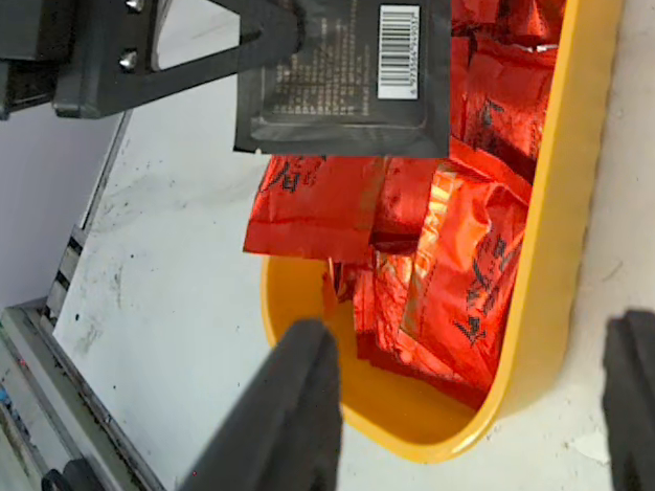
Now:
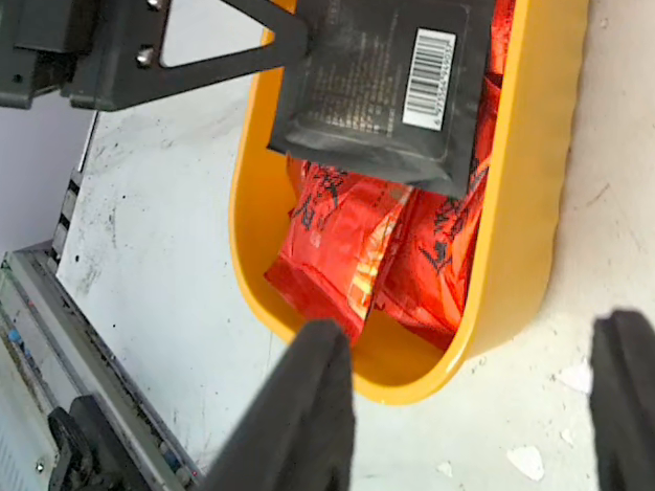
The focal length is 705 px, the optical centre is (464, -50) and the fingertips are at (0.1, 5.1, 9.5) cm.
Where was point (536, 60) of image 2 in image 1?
[563, 147]
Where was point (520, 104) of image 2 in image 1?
[549, 188]
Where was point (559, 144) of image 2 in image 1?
[578, 224]
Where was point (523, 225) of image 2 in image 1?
[547, 298]
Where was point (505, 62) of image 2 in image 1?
[538, 149]
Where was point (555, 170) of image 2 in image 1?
[574, 247]
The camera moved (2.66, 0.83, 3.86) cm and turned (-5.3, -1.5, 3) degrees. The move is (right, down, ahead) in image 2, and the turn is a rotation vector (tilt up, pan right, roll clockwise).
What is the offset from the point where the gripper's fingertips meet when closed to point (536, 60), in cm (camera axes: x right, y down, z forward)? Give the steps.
Same point in image 1: (563, 147)
Lens distortion: small
Without the rotation = (563, 147) rotated by (5.3, 1.5, -3) degrees = (588, 73)
Parallax in x = 588 - 536 = 52 px
Pixels from centre = 588 - 464 = 124 px
Depth = (focal length * move right - pixels from centre * move ahead) / parallax = (705 * 2.66 - 124 * 3.86) / 52 = (1875.3 - 478.64) / 52 = 1396.66 / 52 = 26.9 cm
Right of the camera ~ 2.7 cm
Down from the camera ~ 3.9 cm
From the fingertips = (right, down, depth) - fingertips = (2.7, 3.9, 26.9) - (0.1, 5.1, 9.5) = (2.6, -1.2, 17.4) cm
Between the fingers? no
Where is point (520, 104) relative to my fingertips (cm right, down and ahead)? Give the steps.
Same point in image 1: (549, 188)
Lens distortion: small
Without the rotation = (549, 188) rotated by (5.3, 1.5, -3) degrees = (576, 113)
Parallax in x = 576 - 520 = 56 px
Pixels from centre = 576 - 464 = 112 px
Depth = (focal length * move right - pixels from centre * move ahead) / parallax = (705 * 2.66 - 112 * 3.86) / 56 = (1875.3 - 432.32) / 56 = 1442.98 / 56 = 25.8 cm
Right of the camera ~ 2.1 cm
Down from the camera ~ 5.2 cm
From the fingertips = (right, down, depth) - fingertips = (2.1, 5.2, 25.8) - (0.1, 5.1, 9.5) = (2.0, 0.1, 16.3) cm
Between the fingers? no
